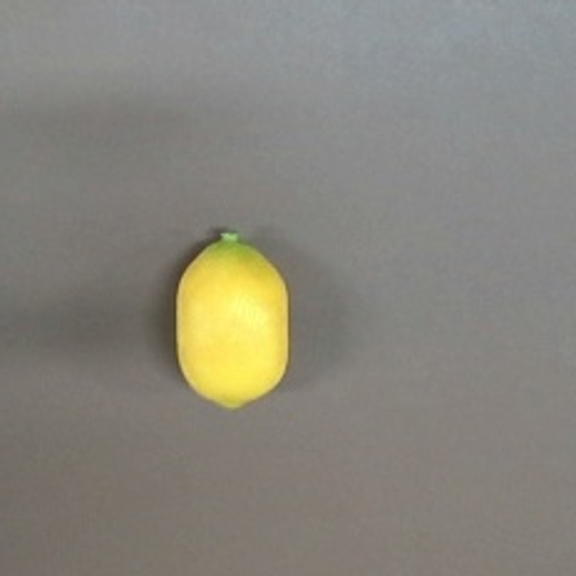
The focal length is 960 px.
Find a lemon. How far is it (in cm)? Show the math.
Position in the image: (232, 289)
Edges: (232, 234), (232, 408)
Apparent span = 408 - 234 = 174 px
True span ≈ 9.2 cm
Depth = focal length × true span / apparent span = 960 × 9.2 / 174 = 50.8 cm
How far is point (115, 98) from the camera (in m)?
0.51
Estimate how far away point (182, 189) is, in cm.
52.2
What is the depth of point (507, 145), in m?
0.51
